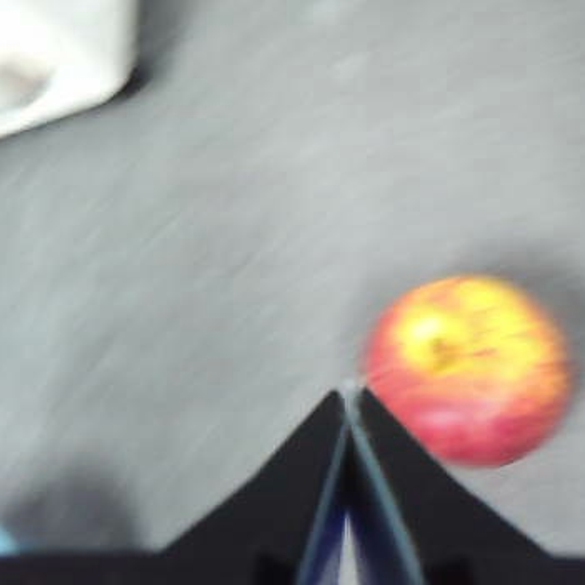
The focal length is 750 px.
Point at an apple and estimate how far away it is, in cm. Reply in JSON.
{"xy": [467, 360], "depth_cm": 27.6}
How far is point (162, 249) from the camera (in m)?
0.431
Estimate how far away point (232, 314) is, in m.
0.396
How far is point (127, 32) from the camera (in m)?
0.463
